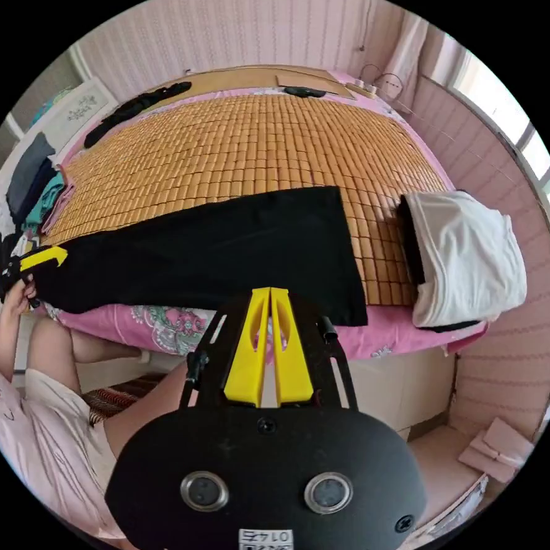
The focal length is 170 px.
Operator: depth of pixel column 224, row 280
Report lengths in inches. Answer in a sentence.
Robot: Measured from the camera, pixel column 224, row 280 is 11 inches away.
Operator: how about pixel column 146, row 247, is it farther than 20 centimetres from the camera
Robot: yes
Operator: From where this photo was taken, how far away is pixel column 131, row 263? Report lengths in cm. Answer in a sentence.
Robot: The camera is separated from pixel column 131, row 263 by 29 centimetres.
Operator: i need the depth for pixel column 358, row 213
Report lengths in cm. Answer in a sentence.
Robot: The distance between the lens and pixel column 358, row 213 is 34 centimetres.
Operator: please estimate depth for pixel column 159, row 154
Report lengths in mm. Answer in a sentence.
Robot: The range from the camera to pixel column 159, row 154 is 395 millimetres.
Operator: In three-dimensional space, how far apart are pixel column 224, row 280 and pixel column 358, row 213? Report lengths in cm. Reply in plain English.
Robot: Straight-line distance, pixel column 224, row 280 to pixel column 358, row 213: 30 centimetres.
